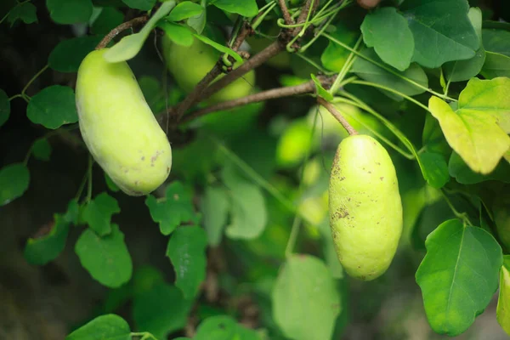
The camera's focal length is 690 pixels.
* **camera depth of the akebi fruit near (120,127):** 38.9 centimeters
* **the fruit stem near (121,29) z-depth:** 41.7 centimeters
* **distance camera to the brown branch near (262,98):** 48.1 centimeters
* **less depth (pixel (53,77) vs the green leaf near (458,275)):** the green leaf near (458,275)
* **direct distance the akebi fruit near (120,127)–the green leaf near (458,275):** 22.9 centimeters
